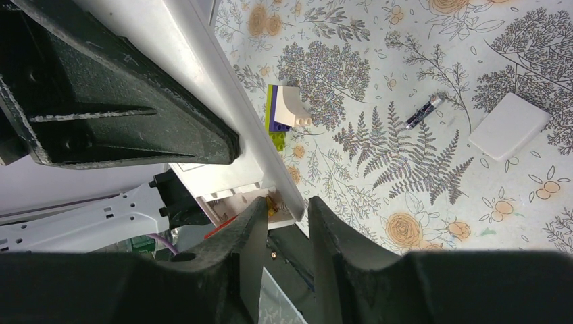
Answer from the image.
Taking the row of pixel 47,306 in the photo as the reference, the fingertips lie above it.
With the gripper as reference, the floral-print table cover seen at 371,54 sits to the right.
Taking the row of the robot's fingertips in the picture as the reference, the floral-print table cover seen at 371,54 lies above it.
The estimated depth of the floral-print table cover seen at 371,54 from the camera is 32.2 centimeters.
